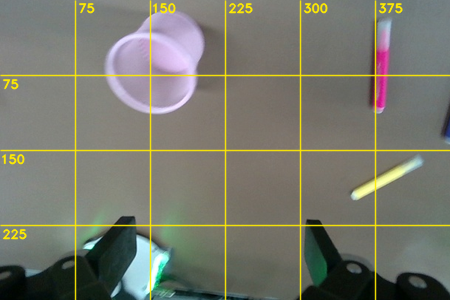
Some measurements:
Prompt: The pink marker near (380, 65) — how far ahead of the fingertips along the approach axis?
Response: Around 22.4 cm to go.

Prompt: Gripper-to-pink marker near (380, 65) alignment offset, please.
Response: The offset is 19.8 cm right and 12.6 cm up.

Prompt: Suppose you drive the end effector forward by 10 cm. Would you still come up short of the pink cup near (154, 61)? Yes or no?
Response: yes

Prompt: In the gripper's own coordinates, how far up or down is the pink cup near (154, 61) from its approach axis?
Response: Nudge it 13.1 cm up.

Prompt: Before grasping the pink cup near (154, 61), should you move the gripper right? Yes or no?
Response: no

